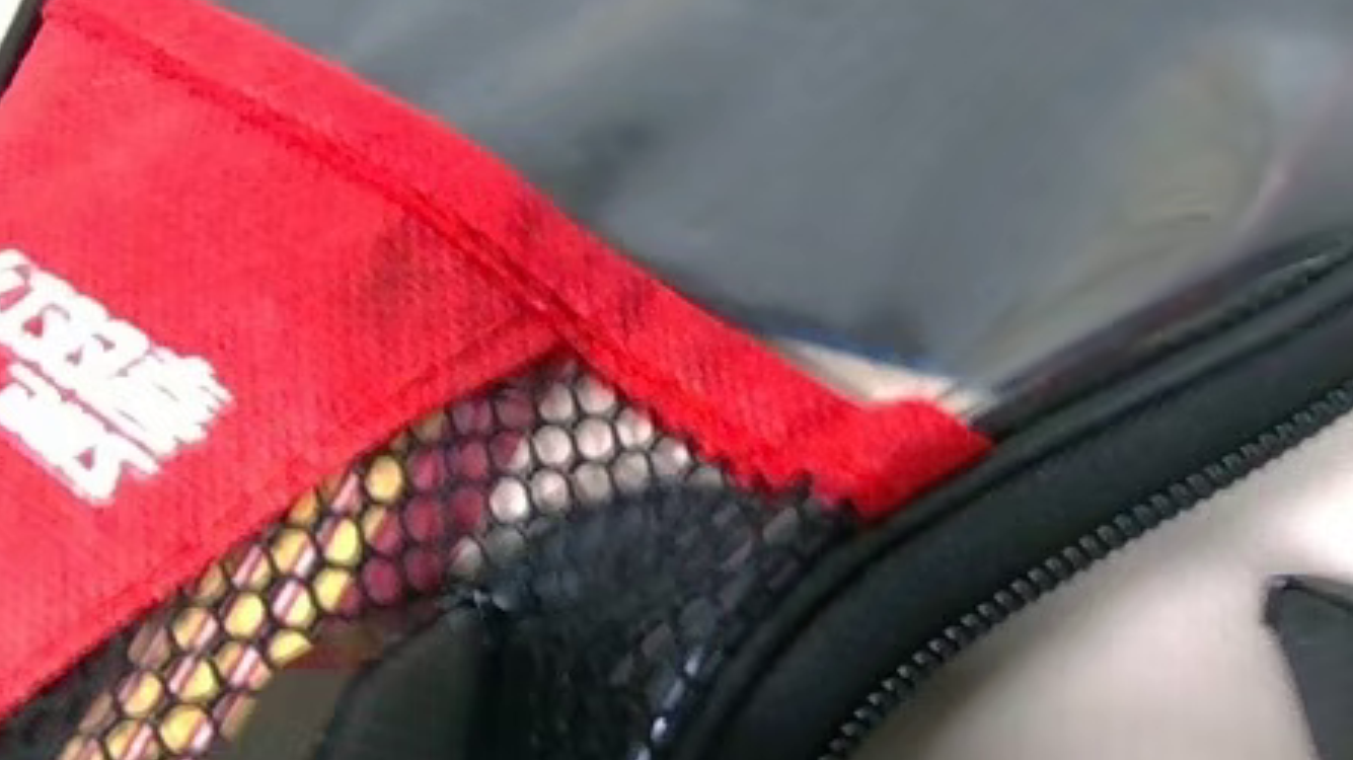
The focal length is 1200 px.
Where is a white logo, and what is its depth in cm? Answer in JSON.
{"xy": [92, 399], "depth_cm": 10.8}
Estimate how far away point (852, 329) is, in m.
0.11
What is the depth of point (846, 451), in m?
0.10
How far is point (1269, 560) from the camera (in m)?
0.11
